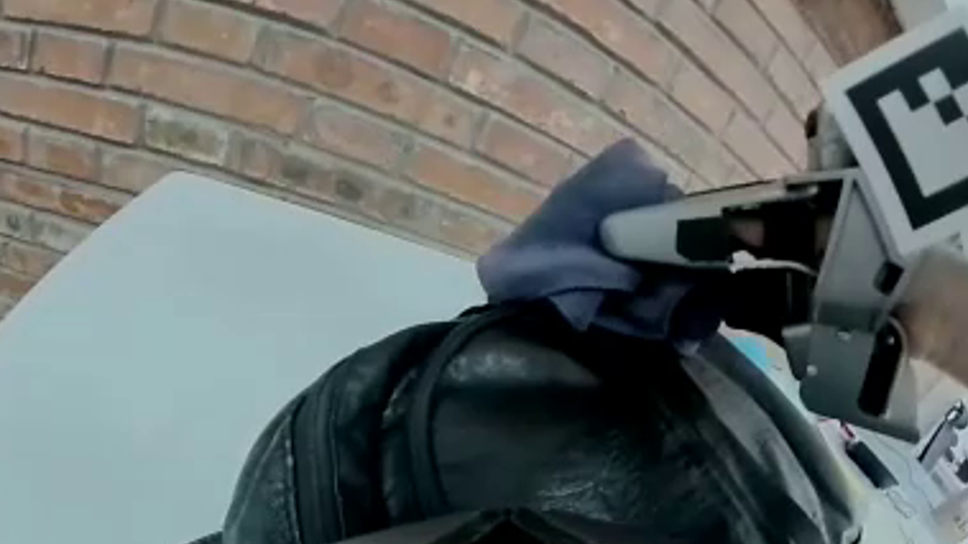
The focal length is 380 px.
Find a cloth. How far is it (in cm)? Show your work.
Location: (555, 256)
Edges: (544, 200), (683, 349)
Apparent size = sqrt((683 - 544)^2 + (349 - 200)^2) = 204 px
True size: about 11.7 cm
Distance = focal length * true size / apparent size = 380 * 11.7 / 204 = 21.8 cm
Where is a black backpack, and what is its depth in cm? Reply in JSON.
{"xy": [504, 407], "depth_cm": 16.1}
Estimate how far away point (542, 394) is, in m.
0.170
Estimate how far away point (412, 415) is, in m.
0.146
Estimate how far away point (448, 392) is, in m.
0.161
